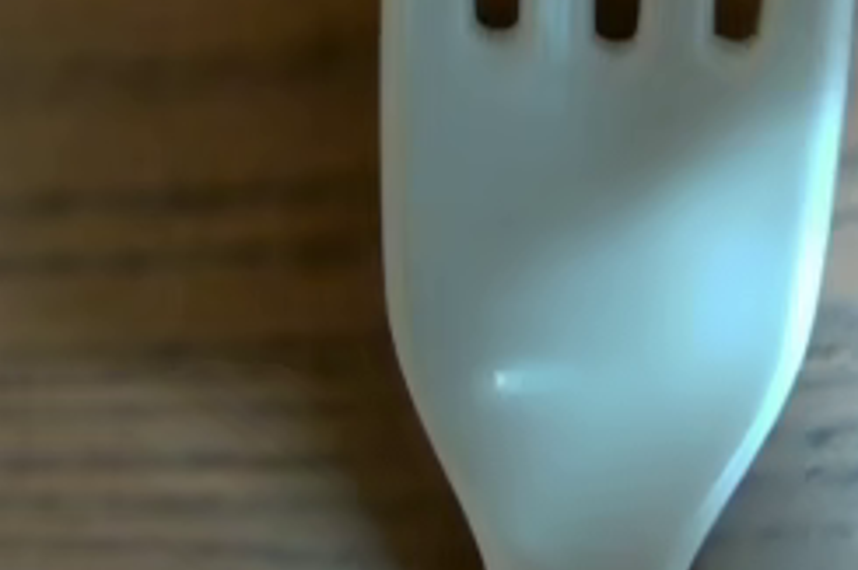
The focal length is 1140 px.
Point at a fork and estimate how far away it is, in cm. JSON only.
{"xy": [607, 365], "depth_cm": 7.0}
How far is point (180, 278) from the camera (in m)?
0.074
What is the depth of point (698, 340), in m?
0.069
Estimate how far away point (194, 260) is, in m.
0.073
